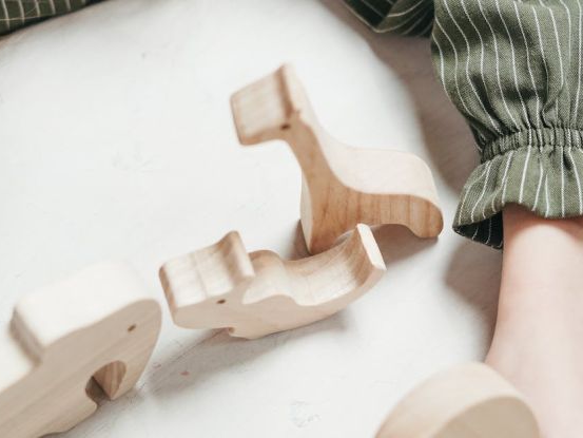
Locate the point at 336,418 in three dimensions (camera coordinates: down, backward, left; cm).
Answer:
(10, -42, -2)

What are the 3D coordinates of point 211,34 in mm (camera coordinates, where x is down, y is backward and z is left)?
(-123, -545, 53)

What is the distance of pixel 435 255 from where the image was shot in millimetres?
467

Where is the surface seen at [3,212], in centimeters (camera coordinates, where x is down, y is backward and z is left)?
(0, -48, 17)

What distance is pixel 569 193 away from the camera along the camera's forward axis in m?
0.43

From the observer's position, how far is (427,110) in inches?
20.5

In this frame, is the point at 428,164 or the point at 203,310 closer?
the point at 203,310

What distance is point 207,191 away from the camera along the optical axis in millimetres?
485

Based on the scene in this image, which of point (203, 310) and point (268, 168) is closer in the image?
point (203, 310)

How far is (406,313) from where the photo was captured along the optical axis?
0.45m

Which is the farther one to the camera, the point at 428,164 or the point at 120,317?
the point at 428,164

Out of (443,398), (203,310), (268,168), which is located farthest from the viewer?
(268,168)

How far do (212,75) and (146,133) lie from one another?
0.20 feet

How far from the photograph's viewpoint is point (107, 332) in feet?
1.13

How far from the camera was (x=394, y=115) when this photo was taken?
1.69ft

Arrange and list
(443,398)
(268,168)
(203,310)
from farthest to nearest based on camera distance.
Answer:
(268,168)
(203,310)
(443,398)

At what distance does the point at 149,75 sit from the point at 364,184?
0.59 ft

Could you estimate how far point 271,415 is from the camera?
0.42 meters

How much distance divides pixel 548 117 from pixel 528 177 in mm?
39

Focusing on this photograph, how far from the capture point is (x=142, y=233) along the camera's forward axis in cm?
47

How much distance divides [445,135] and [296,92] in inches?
6.9

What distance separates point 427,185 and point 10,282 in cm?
24

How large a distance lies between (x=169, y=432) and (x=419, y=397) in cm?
16
